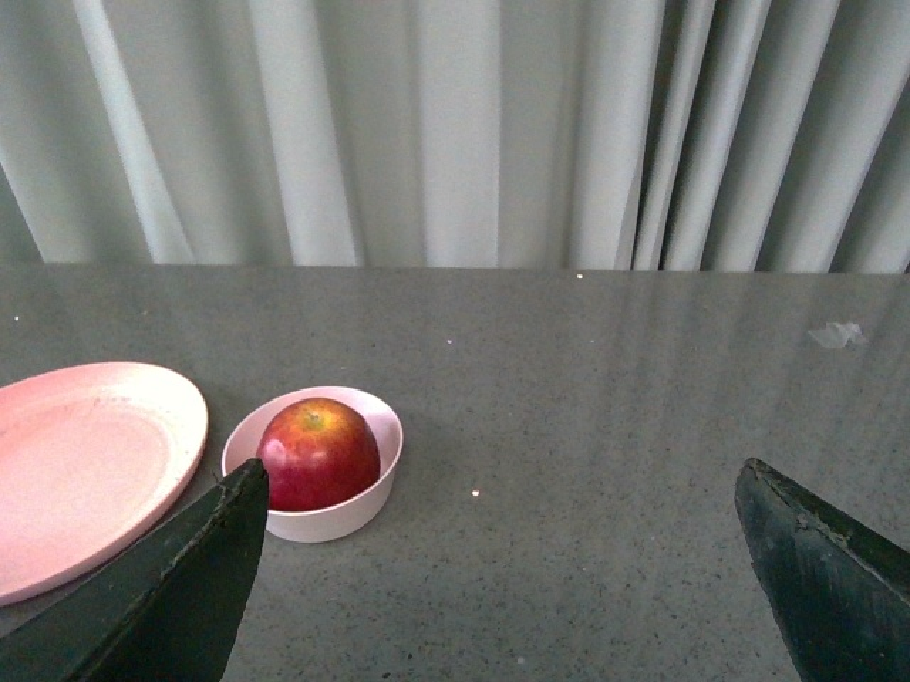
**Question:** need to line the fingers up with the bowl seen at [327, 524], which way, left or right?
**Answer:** Left

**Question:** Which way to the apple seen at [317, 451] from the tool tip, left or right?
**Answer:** Left

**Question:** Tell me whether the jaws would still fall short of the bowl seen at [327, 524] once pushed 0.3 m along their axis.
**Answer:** No

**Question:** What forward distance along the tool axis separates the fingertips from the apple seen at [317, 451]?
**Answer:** 0.20 m

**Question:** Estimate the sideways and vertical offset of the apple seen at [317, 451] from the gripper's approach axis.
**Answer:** Left: 0.09 m, down: 0.16 m

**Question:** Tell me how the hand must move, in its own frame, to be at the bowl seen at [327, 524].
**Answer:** Left: 0.09 m, down: 0.21 m, forward: 0.18 m

